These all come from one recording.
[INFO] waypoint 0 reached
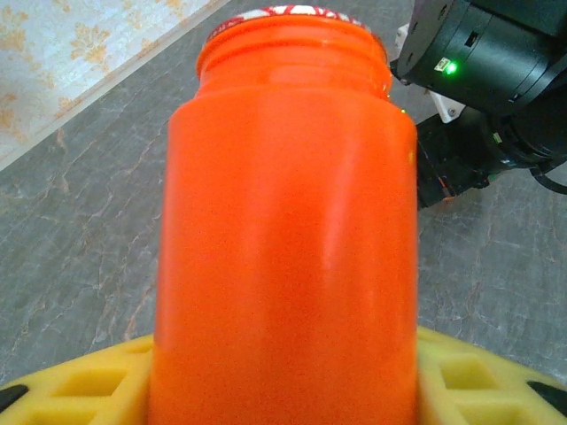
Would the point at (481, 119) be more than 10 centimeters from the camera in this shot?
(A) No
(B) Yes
B
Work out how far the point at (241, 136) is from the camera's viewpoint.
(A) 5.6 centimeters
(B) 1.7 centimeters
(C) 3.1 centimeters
A
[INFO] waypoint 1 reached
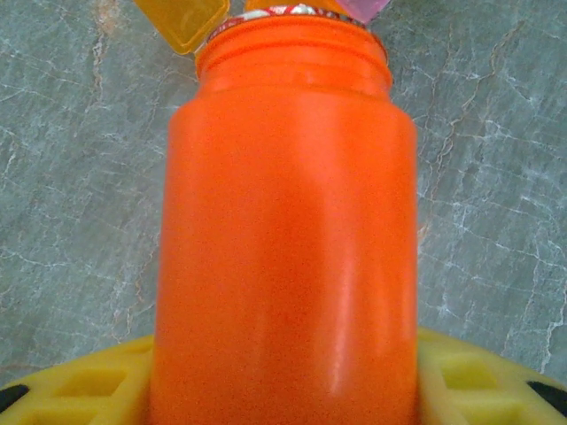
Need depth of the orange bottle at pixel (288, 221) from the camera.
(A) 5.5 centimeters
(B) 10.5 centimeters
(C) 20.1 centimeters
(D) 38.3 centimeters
A
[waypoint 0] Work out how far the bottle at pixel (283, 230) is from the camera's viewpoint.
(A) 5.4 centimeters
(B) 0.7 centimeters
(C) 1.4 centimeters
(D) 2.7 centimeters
A
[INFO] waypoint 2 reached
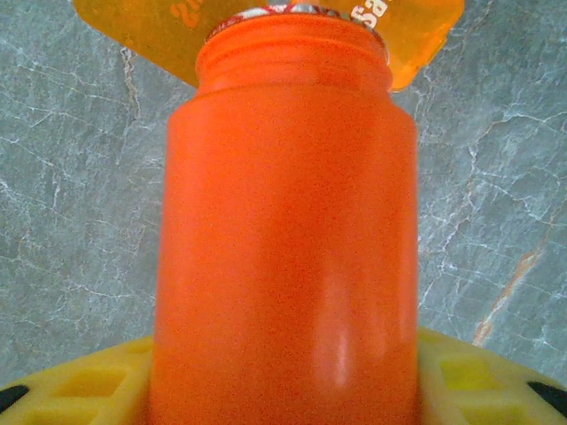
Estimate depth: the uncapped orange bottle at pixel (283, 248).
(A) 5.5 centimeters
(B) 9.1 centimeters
A
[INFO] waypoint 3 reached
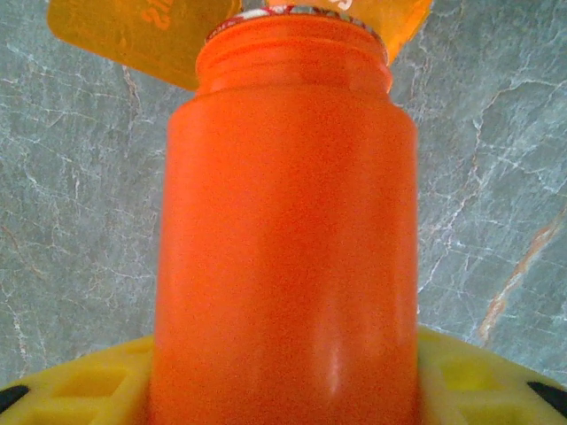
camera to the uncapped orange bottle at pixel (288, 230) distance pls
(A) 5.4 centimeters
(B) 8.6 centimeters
A
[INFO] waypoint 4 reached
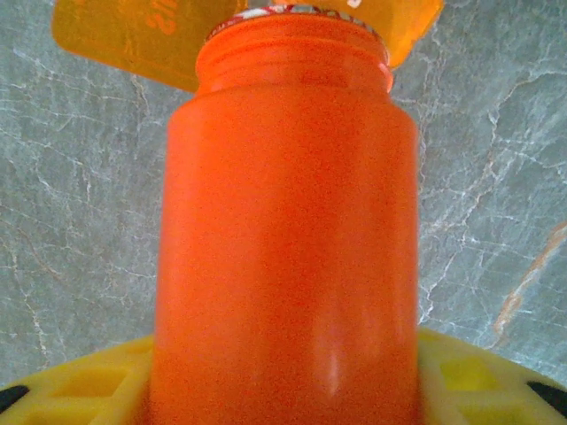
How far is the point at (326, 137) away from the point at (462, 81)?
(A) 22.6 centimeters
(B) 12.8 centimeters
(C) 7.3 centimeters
C
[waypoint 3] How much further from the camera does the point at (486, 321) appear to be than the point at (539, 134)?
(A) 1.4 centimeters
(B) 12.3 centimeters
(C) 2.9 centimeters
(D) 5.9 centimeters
C
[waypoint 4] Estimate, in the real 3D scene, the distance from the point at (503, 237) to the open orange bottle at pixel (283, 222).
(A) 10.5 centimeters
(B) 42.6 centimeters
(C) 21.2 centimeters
A
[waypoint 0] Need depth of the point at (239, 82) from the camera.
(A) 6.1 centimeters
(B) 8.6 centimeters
A
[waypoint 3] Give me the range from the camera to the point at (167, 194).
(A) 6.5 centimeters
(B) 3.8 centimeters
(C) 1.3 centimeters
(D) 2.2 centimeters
A
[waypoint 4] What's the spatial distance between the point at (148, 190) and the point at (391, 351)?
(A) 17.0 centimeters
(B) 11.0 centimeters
B
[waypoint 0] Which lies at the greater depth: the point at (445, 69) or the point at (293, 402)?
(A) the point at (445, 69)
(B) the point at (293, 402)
A
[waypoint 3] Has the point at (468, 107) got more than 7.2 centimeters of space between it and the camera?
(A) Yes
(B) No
A
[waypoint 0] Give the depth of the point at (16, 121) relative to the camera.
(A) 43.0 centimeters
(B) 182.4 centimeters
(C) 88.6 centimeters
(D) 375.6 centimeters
A
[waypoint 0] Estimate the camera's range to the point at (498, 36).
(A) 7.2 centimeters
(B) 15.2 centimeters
B
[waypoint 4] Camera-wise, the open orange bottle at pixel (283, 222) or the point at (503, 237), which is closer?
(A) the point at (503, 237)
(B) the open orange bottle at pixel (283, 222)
B
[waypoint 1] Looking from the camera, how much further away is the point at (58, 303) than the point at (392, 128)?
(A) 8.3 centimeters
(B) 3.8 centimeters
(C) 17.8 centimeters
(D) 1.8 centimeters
A
